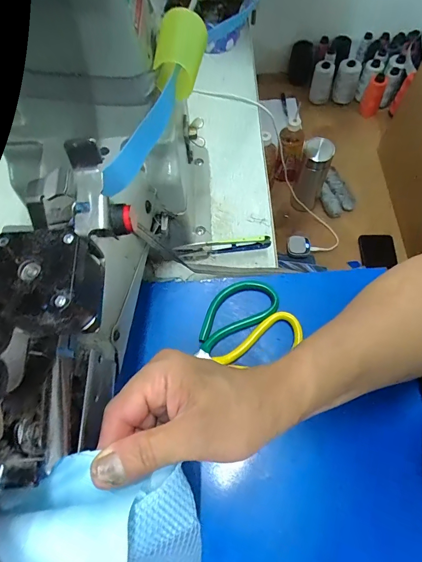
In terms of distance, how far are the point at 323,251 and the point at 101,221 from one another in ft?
2.562

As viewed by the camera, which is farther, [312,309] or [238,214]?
[238,214]

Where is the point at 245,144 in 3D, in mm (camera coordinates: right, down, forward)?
(53, -206, 514)

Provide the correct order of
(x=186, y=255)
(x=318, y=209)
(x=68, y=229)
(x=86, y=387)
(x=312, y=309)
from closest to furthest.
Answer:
(x=68, y=229) < (x=86, y=387) < (x=312, y=309) < (x=186, y=255) < (x=318, y=209)

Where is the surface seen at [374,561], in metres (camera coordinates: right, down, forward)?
(0.167, 0.288, 0.345)

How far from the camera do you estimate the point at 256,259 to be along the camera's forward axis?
437 mm

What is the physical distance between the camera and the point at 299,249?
2.821ft

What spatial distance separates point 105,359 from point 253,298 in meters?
0.205

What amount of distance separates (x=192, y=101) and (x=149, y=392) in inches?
19.07

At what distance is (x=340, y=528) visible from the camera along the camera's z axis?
14.07 inches

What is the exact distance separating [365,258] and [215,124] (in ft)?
1.868

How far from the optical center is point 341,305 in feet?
1.217

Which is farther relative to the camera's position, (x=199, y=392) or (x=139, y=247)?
(x=139, y=247)

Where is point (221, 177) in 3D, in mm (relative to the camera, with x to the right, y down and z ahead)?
(15, -149, 490)

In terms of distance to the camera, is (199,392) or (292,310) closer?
(199,392)

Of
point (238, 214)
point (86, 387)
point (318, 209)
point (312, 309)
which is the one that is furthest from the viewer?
point (318, 209)

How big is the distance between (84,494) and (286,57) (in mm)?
1202

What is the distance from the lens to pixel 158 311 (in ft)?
1.296

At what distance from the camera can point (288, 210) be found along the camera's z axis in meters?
0.912

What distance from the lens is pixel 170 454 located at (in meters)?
0.188

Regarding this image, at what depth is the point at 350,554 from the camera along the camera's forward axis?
35.0 cm

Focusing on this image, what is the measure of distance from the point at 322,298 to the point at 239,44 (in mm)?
473

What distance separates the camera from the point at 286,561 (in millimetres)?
356
